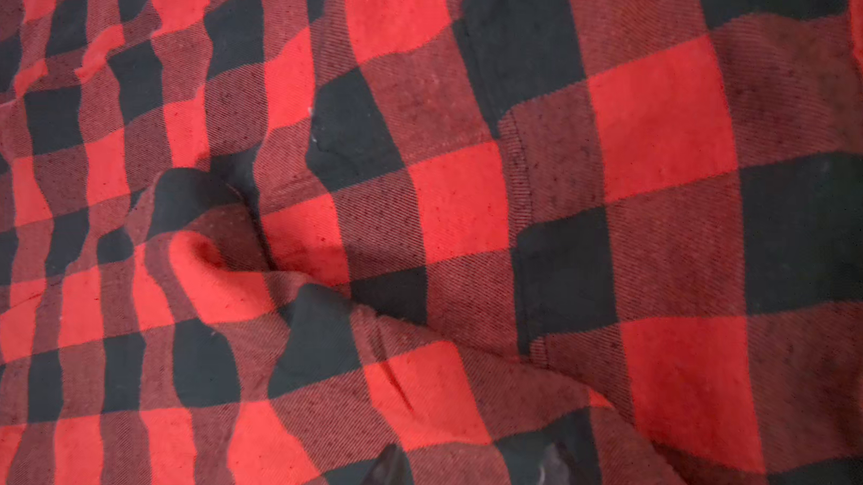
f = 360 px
How would you describe where the checked shirt at 656,120 is, relative to the fingers, on all three gripper axes? No need to be exact. Use a full sentence.

I can touch the checked shirt at 656,120 with my fingertips by moving 6 cm right, 7 cm up and 6 cm forward.

